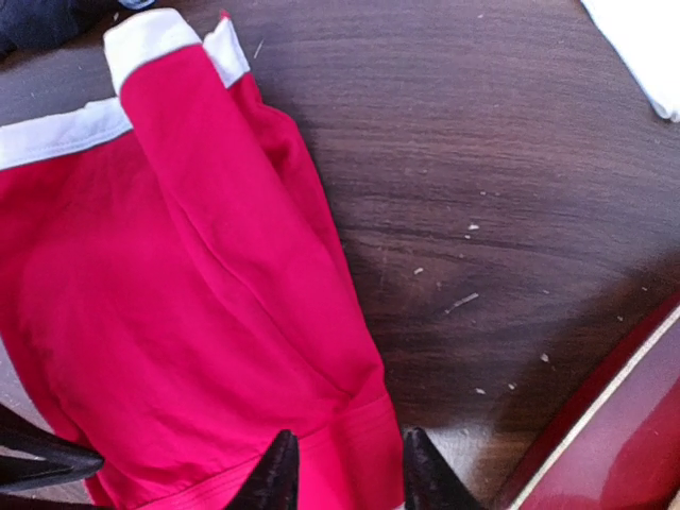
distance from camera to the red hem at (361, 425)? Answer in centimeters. 10.6
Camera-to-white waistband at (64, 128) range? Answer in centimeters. 12.1
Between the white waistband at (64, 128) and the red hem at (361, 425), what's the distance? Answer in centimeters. 17.3
